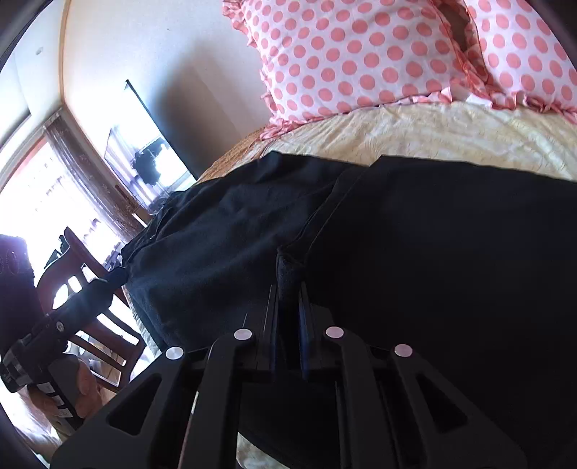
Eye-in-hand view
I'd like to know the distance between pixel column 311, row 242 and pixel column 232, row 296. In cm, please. 6.9 centimeters
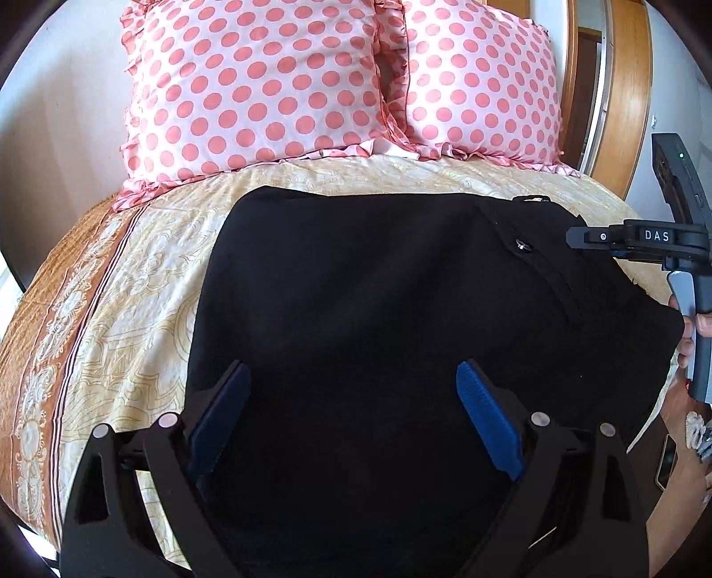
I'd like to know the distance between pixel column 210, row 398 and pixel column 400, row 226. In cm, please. 15.2 centimeters
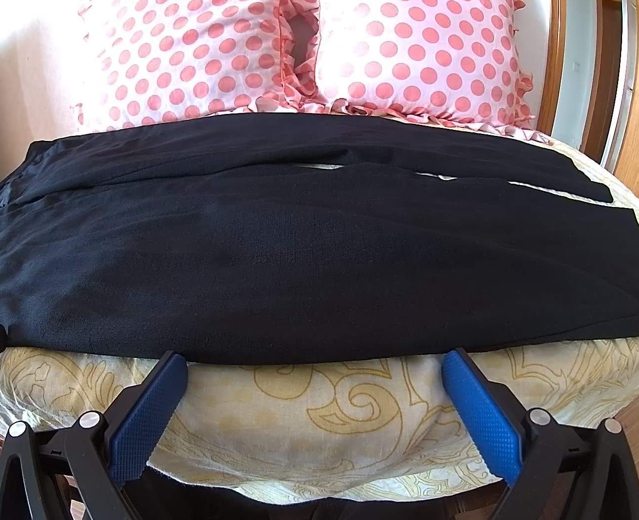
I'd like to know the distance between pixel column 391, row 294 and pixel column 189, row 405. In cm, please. 9.2 centimeters
